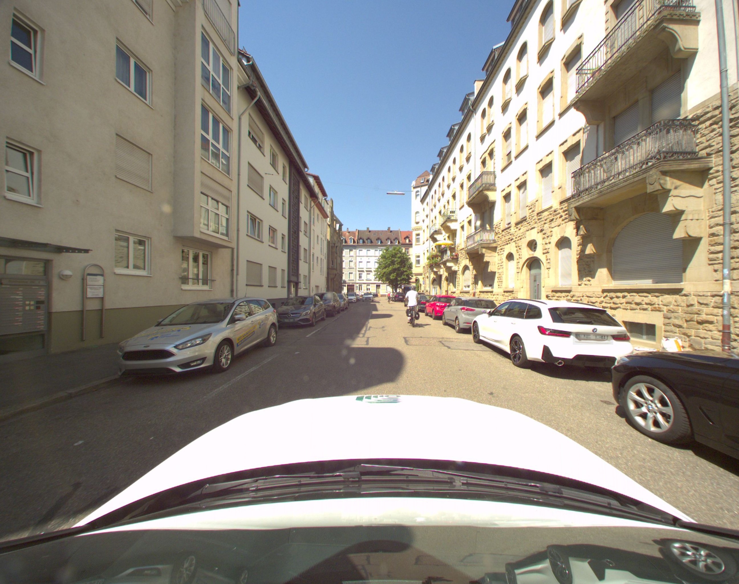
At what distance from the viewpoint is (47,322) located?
21.0ft

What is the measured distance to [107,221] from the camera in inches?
306

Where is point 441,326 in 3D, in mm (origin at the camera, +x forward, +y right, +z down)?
(13058, 3165, 1669)

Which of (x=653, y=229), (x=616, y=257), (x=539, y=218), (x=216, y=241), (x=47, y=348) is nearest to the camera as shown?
(x=47, y=348)

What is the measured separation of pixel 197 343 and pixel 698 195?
11507 mm

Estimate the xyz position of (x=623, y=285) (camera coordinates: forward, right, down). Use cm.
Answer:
(844, 759, -15)

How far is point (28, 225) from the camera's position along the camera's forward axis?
604cm

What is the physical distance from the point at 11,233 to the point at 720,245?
15.2 metres

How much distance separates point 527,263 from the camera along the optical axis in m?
14.1

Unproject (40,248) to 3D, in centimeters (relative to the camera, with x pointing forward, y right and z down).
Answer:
(579, -699, -86)

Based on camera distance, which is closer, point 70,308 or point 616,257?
point 70,308

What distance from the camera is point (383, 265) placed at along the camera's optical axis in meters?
56.4

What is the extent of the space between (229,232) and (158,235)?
10.6ft

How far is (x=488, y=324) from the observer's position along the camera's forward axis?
304 inches

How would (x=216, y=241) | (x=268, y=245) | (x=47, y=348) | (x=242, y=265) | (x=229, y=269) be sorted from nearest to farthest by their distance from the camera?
(x=47, y=348) < (x=216, y=241) < (x=229, y=269) < (x=242, y=265) < (x=268, y=245)

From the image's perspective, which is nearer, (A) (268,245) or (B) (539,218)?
(B) (539,218)

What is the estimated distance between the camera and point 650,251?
7.97 metres

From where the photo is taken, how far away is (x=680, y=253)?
700cm

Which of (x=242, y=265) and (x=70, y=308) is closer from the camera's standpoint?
(x=70, y=308)

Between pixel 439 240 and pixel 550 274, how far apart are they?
65.2ft

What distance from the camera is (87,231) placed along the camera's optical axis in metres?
7.25

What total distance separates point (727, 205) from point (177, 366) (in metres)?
11.6

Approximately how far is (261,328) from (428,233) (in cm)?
3461
